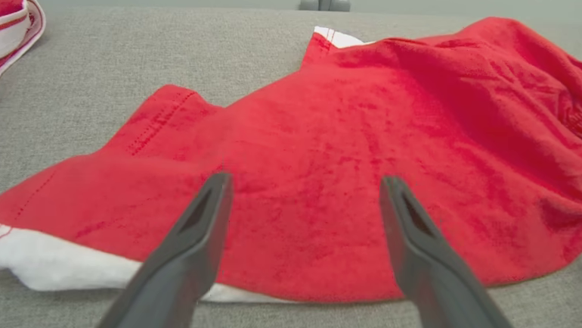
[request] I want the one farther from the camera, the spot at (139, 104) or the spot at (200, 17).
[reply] the spot at (200, 17)
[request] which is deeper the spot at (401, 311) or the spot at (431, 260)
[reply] the spot at (401, 311)
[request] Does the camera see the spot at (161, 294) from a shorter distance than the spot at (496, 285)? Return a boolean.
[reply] true
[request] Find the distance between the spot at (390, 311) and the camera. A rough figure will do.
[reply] 0.16 metres
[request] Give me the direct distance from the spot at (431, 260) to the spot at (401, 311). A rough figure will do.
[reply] 0.11 metres
